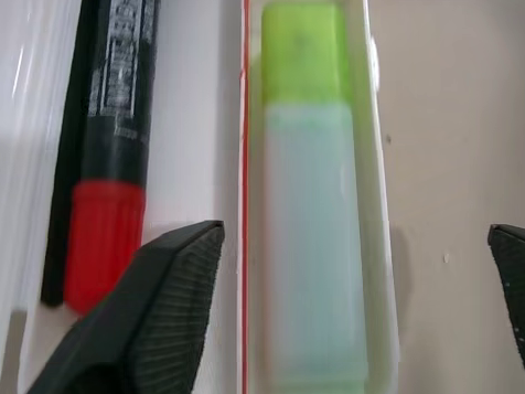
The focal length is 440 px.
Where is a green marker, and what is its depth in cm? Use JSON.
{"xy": [317, 340], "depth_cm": 10.8}
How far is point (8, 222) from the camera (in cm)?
11.1
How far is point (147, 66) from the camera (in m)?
0.121
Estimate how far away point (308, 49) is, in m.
0.131
